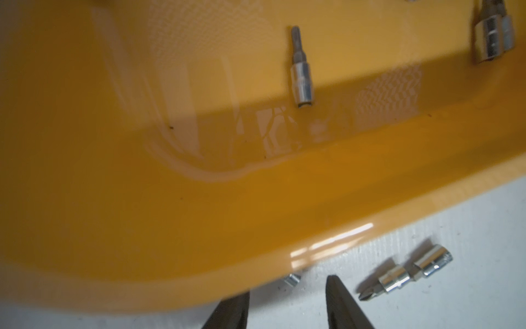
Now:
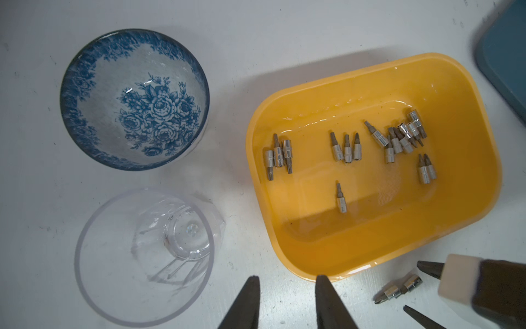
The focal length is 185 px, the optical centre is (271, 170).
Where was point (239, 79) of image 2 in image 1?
out of view
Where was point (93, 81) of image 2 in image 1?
out of view
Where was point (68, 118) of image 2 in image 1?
out of view
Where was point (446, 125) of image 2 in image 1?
out of view
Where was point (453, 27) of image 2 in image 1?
out of view
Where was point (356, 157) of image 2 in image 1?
out of view
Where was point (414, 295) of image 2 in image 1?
[430, 280]
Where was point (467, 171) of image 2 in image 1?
out of view
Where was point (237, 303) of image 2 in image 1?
on the gripper
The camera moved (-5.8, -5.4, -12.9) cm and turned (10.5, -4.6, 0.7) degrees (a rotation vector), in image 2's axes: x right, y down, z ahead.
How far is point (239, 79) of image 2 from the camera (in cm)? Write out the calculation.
Same point in image 1: out of view, so can't triangulate
Depth by eye ≈ 23.3 cm
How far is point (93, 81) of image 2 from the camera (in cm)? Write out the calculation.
Same point in image 1: out of view, so can't triangulate
Depth by eye ≈ 16.2 cm
